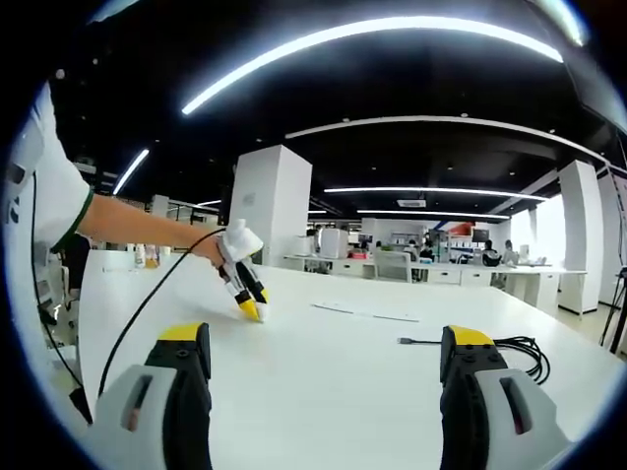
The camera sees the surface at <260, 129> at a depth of three hundred six centimetres.
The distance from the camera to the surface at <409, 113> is two hundred twenty-eight centimetres.
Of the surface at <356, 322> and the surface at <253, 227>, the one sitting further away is the surface at <253, 227>.
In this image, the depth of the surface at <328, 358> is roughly twenty-eight centimetres.
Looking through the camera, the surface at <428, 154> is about three hundred seventeen centimetres away.
